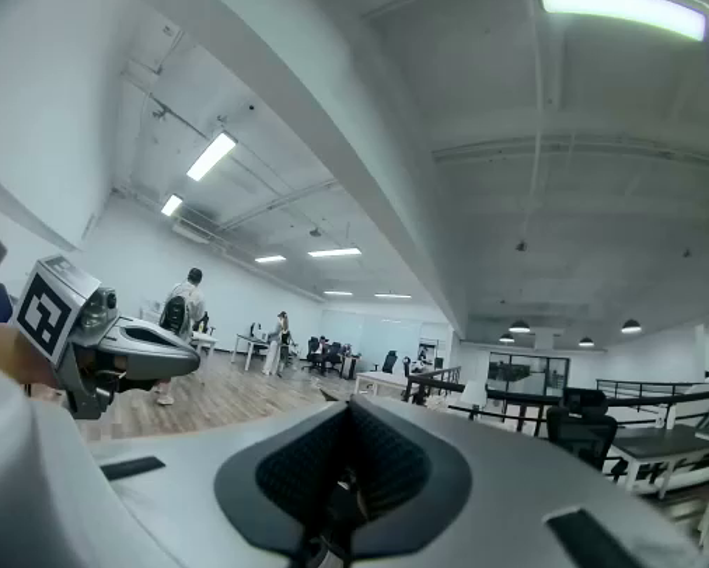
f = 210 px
Could you check if the spot at pixel column 398, row 219 is closer to the camera than 3.4 ft?
a: No b: Yes
a
Checking: how far is the spot at pixel column 398, row 219 from the spot at pixel column 412, row 211 in feet?
1 ft
Find the distance between the spot at pixel column 349, row 118 and the camera.
a: 3 ft b: 2 ft
a
Is the spot at pixel column 299, row 180 nearer the camera than the spot at pixel column 360, row 163, or is it the reverse?
a: the spot at pixel column 299, row 180 b: the spot at pixel column 360, row 163
b
